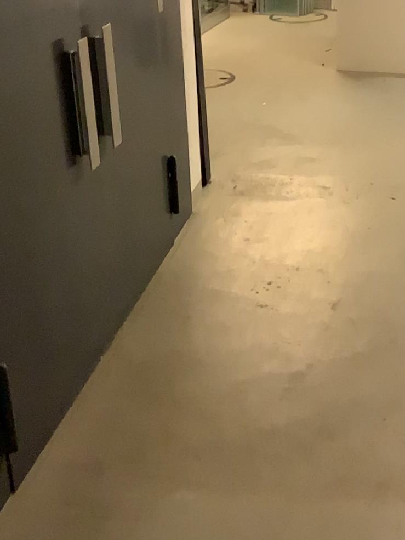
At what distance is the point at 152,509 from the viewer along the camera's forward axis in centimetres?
266

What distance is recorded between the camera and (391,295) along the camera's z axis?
12.1ft

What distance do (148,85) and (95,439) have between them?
1.64 metres

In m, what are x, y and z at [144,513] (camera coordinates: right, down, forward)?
(-0.17, 0.71, 2.65)

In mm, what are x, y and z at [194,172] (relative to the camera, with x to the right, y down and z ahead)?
(-44, -499, 4447)

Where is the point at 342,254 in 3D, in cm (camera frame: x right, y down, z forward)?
(65, -7, 407)

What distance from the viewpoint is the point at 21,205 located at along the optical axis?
8.73 ft

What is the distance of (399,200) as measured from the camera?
460 centimetres

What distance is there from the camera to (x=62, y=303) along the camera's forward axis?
3034 mm

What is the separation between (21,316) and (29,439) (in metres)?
0.41

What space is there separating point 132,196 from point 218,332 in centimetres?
70

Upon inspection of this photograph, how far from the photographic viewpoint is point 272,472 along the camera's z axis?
2768 mm

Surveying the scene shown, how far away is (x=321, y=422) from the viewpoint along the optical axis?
2.97 m

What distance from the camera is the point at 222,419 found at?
3.03 metres

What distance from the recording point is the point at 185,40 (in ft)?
13.8
